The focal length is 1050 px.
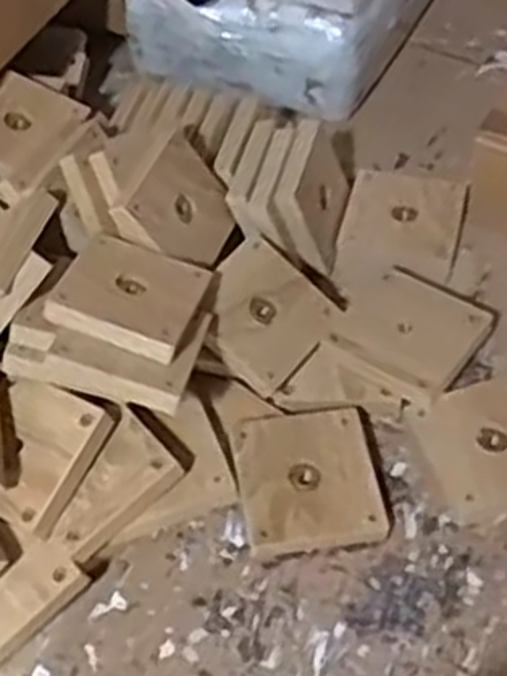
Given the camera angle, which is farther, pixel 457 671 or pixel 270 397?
pixel 270 397

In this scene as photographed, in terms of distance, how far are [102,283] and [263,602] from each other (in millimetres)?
214

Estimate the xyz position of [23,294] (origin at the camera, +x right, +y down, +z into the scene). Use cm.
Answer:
(-14.6, -2.7, 65.3)

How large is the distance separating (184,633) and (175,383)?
0.144 metres

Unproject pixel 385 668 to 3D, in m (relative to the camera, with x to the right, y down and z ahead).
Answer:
(0.071, 0.180, 0.598)

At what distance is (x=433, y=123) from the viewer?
0.885 meters

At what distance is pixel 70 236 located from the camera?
0.706 meters

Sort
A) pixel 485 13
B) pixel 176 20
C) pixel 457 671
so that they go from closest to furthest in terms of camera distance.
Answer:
pixel 457 671 → pixel 176 20 → pixel 485 13

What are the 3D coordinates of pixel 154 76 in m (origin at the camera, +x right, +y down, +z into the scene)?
(-0.089, -0.236, 0.926)

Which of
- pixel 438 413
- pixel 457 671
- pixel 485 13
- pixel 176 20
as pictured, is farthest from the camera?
pixel 485 13

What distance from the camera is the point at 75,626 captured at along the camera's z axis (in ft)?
2.056

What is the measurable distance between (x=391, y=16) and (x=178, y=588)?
52.9 cm

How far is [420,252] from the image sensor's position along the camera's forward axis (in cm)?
78.5

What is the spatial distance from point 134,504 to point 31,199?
0.211 meters

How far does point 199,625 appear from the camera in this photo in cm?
62.3

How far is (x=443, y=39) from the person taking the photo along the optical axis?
0.964m

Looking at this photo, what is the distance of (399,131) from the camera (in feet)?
2.882

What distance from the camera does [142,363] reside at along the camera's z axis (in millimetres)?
622

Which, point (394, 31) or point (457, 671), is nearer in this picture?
point (457, 671)

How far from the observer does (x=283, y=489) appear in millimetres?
649

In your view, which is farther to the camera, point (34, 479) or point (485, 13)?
point (485, 13)

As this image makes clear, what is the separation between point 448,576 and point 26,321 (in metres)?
0.294

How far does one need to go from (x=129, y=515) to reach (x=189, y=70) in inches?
17.11
